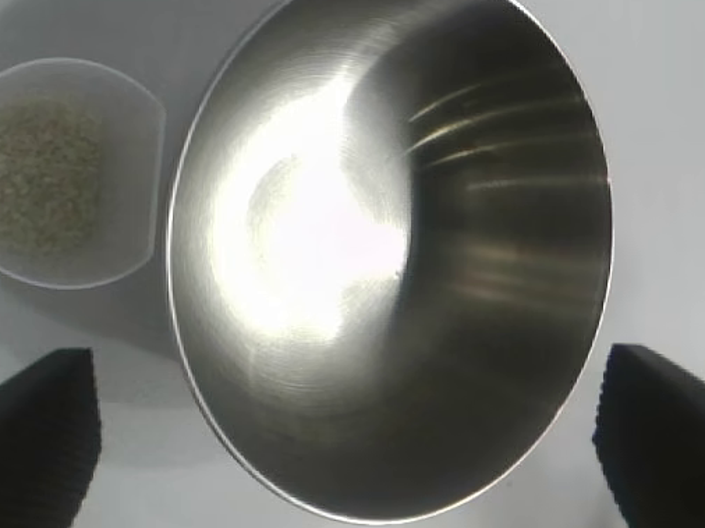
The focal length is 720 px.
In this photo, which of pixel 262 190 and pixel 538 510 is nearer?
pixel 262 190

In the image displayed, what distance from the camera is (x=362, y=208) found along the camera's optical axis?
0.365 meters

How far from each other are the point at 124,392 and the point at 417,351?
0.141 metres

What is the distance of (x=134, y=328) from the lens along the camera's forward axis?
321 millimetres

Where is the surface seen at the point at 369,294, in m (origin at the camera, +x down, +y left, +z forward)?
(0.016, -0.009, 0.376)

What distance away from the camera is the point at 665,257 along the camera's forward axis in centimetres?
48.2

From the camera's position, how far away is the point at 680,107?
1.533 feet

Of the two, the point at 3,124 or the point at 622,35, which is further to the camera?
the point at 622,35

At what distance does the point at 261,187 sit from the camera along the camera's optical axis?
334 millimetres

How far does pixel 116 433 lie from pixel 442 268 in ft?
0.573

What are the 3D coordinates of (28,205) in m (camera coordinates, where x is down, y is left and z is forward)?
(-0.023, 0.128, 0.287)

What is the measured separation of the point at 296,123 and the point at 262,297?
84mm

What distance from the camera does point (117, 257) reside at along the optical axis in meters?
0.301

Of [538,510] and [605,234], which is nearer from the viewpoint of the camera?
[605,234]

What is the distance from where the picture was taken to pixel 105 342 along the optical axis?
0.316 metres

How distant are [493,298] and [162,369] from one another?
16.1cm

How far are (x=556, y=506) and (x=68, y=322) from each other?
12.74 inches

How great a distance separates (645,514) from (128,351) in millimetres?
254

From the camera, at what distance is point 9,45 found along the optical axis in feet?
0.932

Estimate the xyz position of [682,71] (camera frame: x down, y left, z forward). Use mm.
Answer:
(-125, -213, 463)

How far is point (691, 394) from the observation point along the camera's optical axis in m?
0.101
